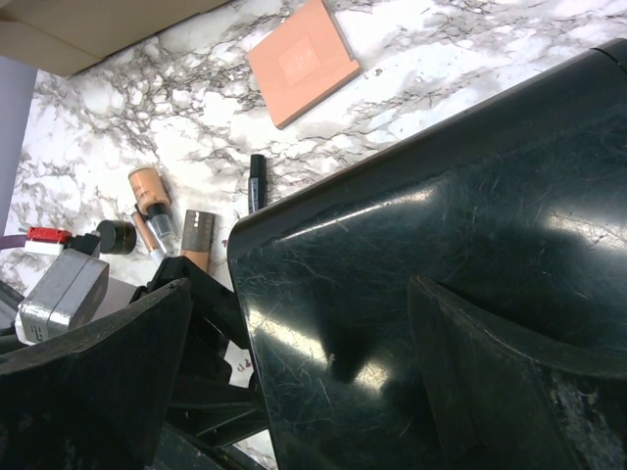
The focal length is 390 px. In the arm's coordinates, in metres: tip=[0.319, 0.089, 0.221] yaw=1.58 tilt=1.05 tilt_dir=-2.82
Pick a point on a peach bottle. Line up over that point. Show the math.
Peach bottle: pixel (146, 188)
Going straight down, the gripper lands at: (327, 286)
Offset right in the image ≈ -0.323 m
Offset up in the image ≈ 0.114 m
Image right, in the arm's axes = (cos(yaw), sin(yaw)) = (cos(1.58), sin(1.58)) = (-0.009, 1.000)
Image up, in the arm's axes = (-sin(yaw), cos(yaw)) = (-1.000, -0.009)
Move = offset right × image right + offset up × image up = -0.323 × (-0.009, 1.000) + 0.114 × (-1.000, -0.009) = (-0.111, -0.324) m
Target = tip + move = (0.319, 0.089) + (-0.111, -0.324) = (0.208, -0.235) m
Length of the move = √((-0.111)² + (-0.324)²) = 0.342 m
Lined up before the move (within 0.02 m)? 0.342 ≥ 0.02, so no
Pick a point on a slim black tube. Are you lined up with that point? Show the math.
Slim black tube: pixel (256, 182)
Going straight down, the gripper lands at: (327, 286)
Offset right in the image ≈ -0.167 m
Offset up in the image ≈ 0.104 m
Image right, in the arm's axes = (cos(yaw), sin(yaw)) = (cos(1.58), sin(1.58)) = (-0.009, 1.000)
Image up, in the arm's axes = (-sin(yaw), cos(yaw)) = (-1.000, -0.009)
Move = offset right × image right + offset up × image up = -0.167 × (-0.009, 1.000) + 0.104 × (-1.000, -0.009) = (-0.102, -0.168) m
Target = tip + move = (0.319, 0.089) + (-0.102, -0.168) = (0.217, -0.079) m
Length of the move = √((-0.102)² + (-0.168)²) = 0.197 m
Lined up (within 0.02 m)? 0.197 ≥ 0.02, so no
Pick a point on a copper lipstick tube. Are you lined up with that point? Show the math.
Copper lipstick tube: pixel (199, 238)
Going straight down, the gripper lands at: (327, 286)
Offset right in the image ≈ -0.245 m
Offset up in the image ≈ 0.049 m
Image right, in the arm's axes = (cos(yaw), sin(yaw)) = (cos(1.58), sin(1.58)) = (-0.009, 1.000)
Image up, in the arm's axes = (-sin(yaw), cos(yaw)) = (-1.000, -0.009)
Move = offset right × image right + offset up × image up = -0.245 × (-0.009, 1.000) + 0.049 × (-1.000, -0.009) = (-0.047, -0.245) m
Target = tip + move = (0.319, 0.089) + (-0.047, -0.245) = (0.272, -0.156) m
Length of the move = √((-0.047)² + (-0.245)²) = 0.249 m
Lined up (within 0.02 m)? 0.249 ≥ 0.02, so no
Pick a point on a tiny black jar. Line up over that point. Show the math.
Tiny black jar: pixel (117, 237)
Going straight down, the gripper lands at: (327, 286)
Offset right in the image ≈ -0.384 m
Offset up in the image ≈ 0.059 m
Image right, in the arm's axes = (cos(yaw), sin(yaw)) = (cos(1.58), sin(1.58)) = (-0.009, 1.000)
Image up, in the arm's axes = (-sin(yaw), cos(yaw)) = (-1.000, -0.009)
Move = offset right × image right + offset up × image up = -0.384 × (-0.009, 1.000) + 0.059 × (-1.000, -0.009) = (-0.056, -0.385) m
Target = tip + move = (0.319, 0.089) + (-0.056, -0.385) = (0.263, -0.296) m
Length of the move = √((-0.056)² + (-0.385)²) = 0.389 m
Lined up before the move (within 0.02 m)? 0.389 ≥ 0.02, so no
